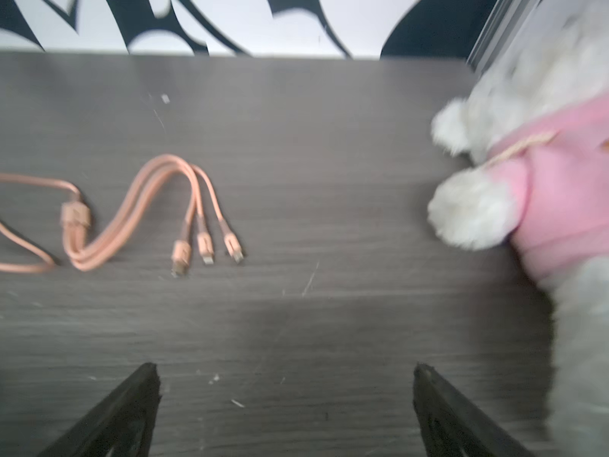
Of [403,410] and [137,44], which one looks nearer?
[403,410]

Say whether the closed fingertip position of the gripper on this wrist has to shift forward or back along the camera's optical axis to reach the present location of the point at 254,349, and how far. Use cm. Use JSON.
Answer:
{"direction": "forward", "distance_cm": 5.5}

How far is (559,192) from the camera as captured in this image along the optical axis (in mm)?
161

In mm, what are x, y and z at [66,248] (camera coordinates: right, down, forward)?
(-159, 13, 165)

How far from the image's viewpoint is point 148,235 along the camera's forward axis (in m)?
0.19

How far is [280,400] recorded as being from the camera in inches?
5.39

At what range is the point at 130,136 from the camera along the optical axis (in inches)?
9.92

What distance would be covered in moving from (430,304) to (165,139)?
26.9cm

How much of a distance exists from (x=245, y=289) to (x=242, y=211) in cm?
6.4

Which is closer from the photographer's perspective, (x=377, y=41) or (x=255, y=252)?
(x=255, y=252)

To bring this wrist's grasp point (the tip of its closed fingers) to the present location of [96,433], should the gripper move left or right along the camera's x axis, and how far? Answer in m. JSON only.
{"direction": "left", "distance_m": 0.051}

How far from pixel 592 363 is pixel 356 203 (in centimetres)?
15.0

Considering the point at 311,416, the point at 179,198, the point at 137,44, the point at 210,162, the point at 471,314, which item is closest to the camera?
the point at 311,416

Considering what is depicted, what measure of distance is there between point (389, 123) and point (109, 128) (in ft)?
0.97

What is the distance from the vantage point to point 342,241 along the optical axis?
19.4cm

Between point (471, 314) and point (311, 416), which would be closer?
point (311, 416)

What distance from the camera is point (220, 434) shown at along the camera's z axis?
0.13 metres

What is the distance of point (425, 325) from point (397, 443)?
0.204 feet

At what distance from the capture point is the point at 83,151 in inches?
9.30

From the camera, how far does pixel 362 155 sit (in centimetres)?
25.1

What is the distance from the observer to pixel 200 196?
0.676 ft

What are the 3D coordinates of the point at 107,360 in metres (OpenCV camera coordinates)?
(-0.113, 0.071, 0.143)

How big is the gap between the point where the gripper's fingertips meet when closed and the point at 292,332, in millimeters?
62

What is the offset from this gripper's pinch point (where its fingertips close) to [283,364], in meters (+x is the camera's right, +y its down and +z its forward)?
(-0.010, 0.022, 0.052)

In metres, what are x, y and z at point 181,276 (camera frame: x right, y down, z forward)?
(-0.085, 0.031, 0.173)

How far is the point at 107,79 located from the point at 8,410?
333 mm

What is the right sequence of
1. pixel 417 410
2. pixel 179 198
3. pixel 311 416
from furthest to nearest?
1. pixel 179 198
2. pixel 311 416
3. pixel 417 410
